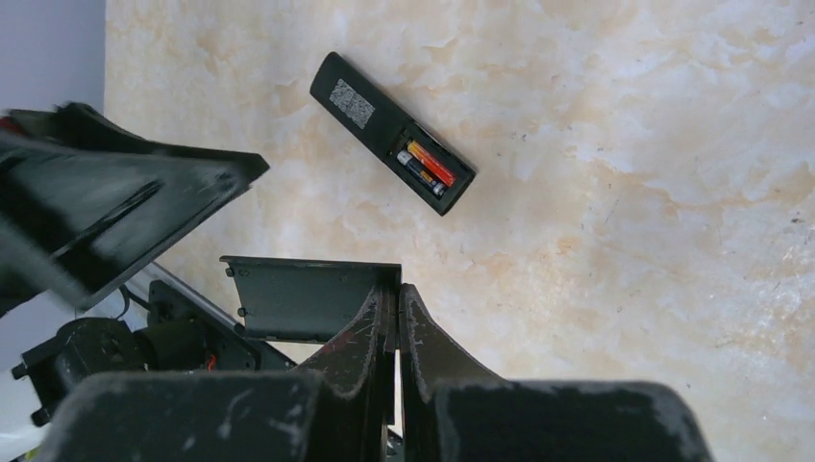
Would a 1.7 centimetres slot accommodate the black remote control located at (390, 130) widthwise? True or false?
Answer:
false
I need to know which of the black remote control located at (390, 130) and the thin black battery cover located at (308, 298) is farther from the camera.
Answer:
the black remote control
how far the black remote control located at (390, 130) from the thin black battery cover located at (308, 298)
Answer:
about 7.1 inches
